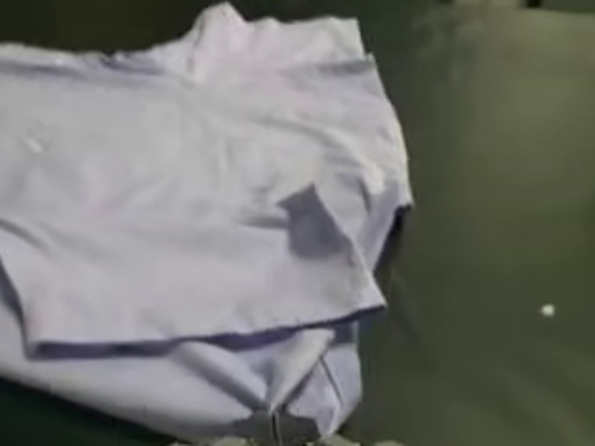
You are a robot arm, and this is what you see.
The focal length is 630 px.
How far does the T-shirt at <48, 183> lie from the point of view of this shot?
36.9 centimeters from the camera.
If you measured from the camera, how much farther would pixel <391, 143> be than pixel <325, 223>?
Around 8.9 centimeters, I think.
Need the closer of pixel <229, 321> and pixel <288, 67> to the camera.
Should be pixel <229, 321>.
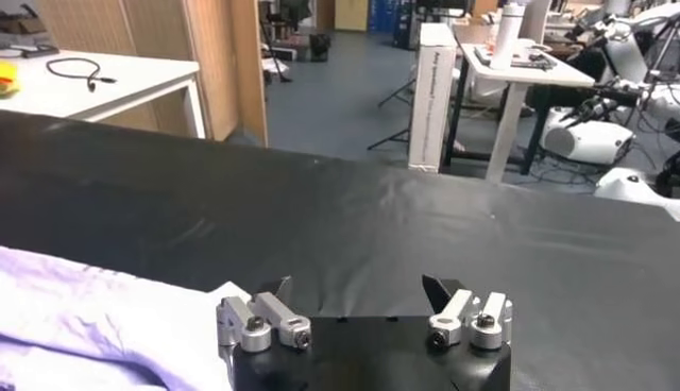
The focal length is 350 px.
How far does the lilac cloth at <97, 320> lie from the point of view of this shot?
30.8 centimeters from the camera.
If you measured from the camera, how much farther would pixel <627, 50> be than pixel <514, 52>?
Around 73.7 centimeters, I think.
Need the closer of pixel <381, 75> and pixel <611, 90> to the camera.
Should be pixel <611, 90>.
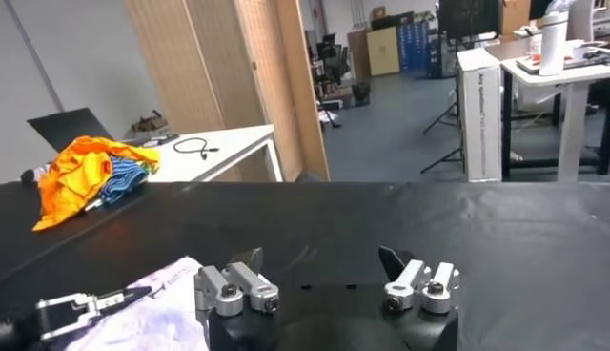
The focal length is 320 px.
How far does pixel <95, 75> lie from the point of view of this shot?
344.5 centimeters from the camera.
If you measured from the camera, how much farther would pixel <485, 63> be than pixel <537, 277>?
Around 75.1 centimeters, I think.
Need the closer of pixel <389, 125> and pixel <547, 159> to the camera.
Should be pixel <547, 159>.
